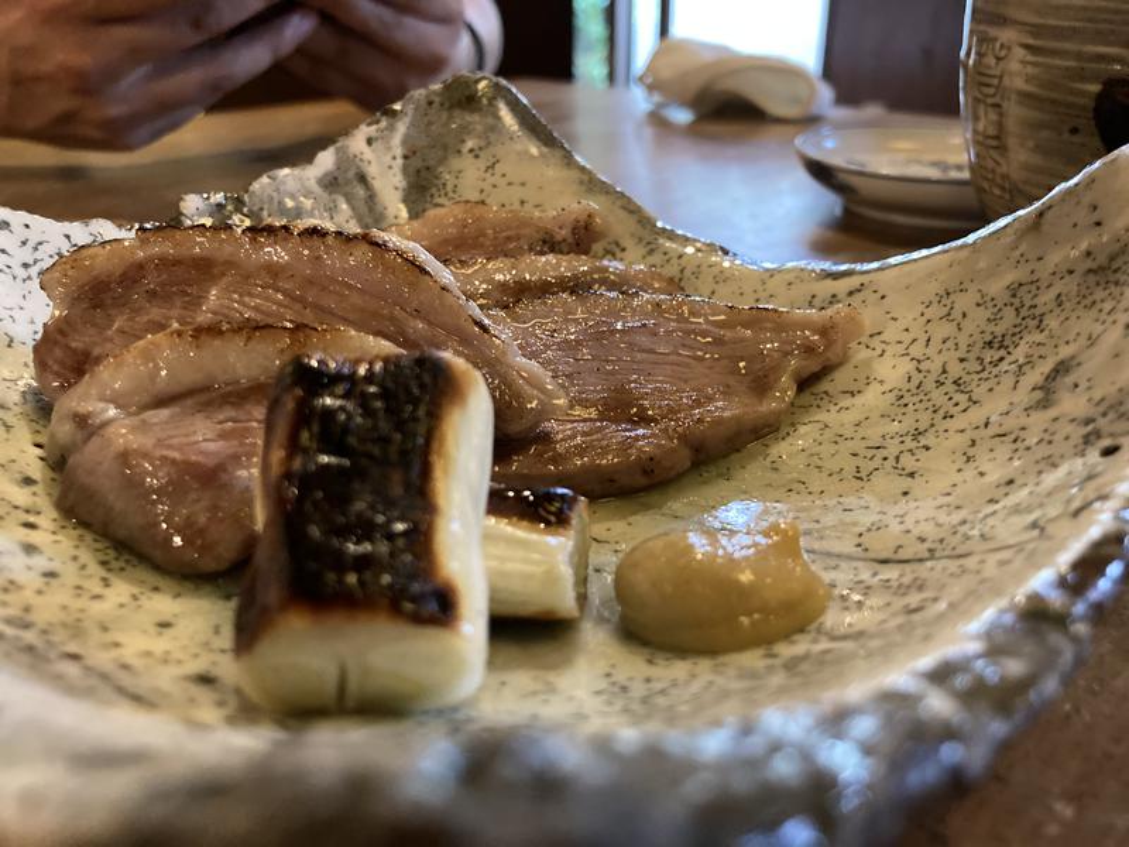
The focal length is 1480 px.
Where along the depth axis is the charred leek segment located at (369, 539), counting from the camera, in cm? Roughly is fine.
approx. 15 centimeters
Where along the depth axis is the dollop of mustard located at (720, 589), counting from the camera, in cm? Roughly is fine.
approx. 17 centimeters
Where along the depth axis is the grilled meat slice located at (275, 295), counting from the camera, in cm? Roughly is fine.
approx. 21 centimeters
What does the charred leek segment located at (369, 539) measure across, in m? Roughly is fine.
approx. 0.02 meters
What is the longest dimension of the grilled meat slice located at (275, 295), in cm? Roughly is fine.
approx. 7 centimeters
